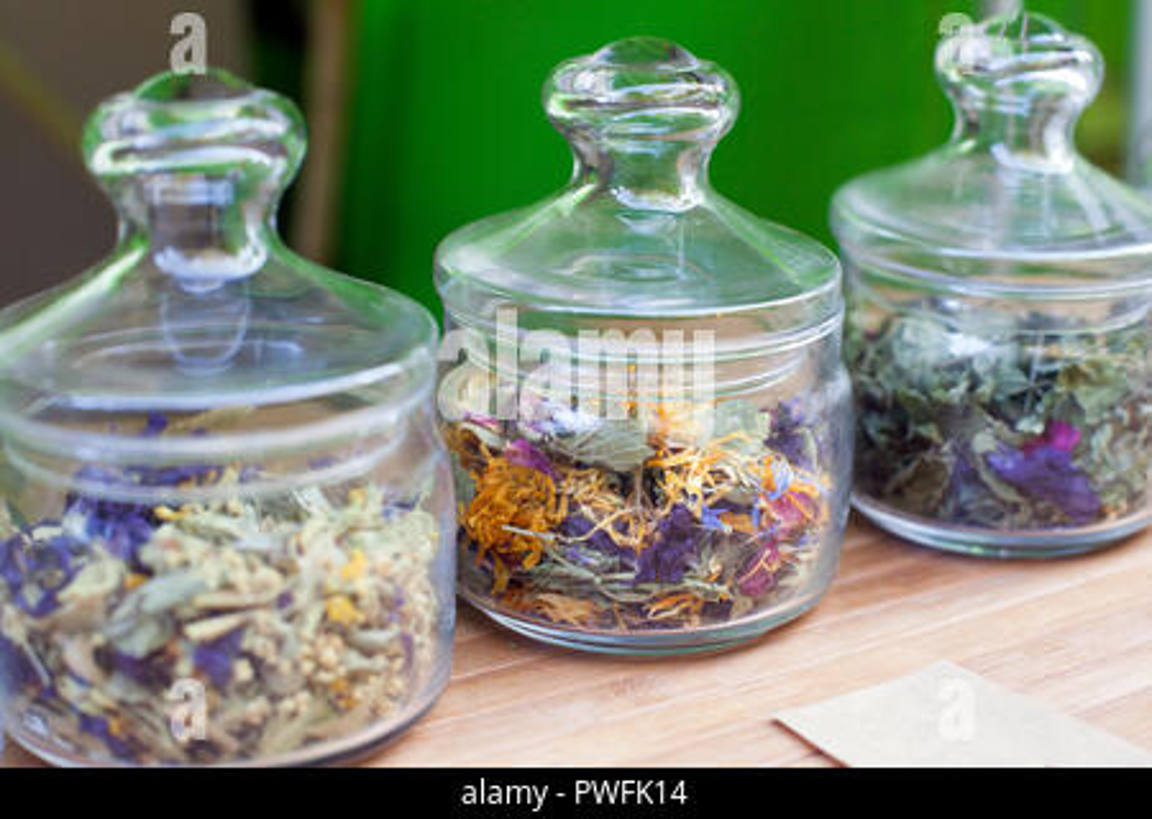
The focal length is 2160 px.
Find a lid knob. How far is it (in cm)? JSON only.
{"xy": [198, 167], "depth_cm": 45.5}
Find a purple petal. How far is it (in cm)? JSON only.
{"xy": [1048, 479], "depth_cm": 56.8}
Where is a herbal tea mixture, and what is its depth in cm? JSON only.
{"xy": [636, 510], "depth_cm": 49.7}
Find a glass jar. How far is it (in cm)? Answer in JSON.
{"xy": [641, 382], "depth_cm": 50.1}
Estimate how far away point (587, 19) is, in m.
0.69
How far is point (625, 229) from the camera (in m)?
0.52
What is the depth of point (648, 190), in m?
0.52
